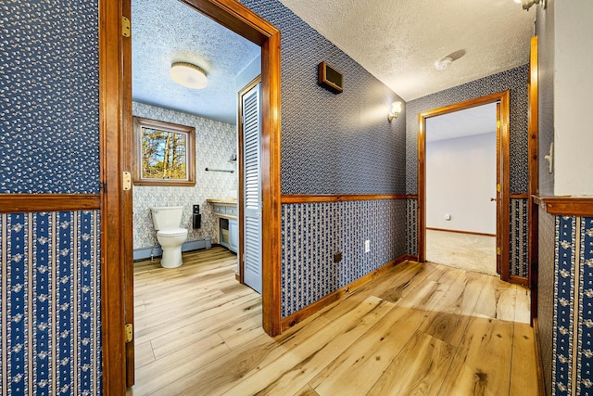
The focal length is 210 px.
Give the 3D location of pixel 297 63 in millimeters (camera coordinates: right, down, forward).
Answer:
(11, -1018, 1571)

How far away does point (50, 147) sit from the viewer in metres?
0.75

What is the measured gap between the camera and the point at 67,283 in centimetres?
78

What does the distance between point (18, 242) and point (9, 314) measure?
0.24 m

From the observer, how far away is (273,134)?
4.58 feet

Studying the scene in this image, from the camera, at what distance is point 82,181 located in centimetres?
81

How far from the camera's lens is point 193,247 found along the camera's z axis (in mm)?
3512

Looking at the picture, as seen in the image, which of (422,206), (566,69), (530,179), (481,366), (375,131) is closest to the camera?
(566,69)

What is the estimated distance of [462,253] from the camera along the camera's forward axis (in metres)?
3.26

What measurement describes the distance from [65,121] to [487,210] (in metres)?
6.36

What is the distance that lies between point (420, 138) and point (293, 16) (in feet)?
7.39

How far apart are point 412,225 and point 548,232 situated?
2.15 m

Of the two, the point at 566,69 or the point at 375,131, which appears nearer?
the point at 566,69

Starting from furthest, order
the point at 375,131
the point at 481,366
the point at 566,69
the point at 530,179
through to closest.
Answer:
the point at 375,131 → the point at 530,179 → the point at 481,366 → the point at 566,69

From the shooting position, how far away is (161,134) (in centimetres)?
330

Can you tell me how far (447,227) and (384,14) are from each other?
5.24 metres

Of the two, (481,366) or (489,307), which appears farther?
(489,307)

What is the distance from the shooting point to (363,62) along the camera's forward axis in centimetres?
214

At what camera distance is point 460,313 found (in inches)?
64.1

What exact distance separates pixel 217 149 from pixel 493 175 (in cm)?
576

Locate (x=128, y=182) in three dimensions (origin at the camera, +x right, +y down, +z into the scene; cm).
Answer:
(-77, -7, 95)

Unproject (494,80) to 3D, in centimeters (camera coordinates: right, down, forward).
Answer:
(223, -133, 234)
